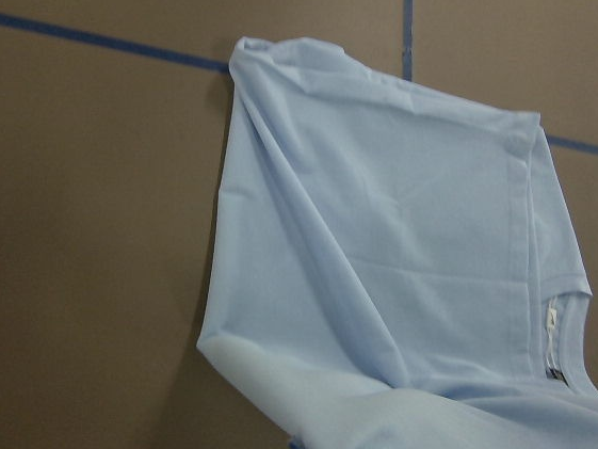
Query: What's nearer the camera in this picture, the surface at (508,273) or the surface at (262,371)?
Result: the surface at (262,371)
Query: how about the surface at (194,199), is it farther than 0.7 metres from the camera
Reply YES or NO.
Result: NO
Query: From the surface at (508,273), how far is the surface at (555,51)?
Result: roughly 0.260 metres
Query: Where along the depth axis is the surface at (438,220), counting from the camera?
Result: roughly 0.451 metres
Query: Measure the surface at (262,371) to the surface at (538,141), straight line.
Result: roughly 0.384 metres
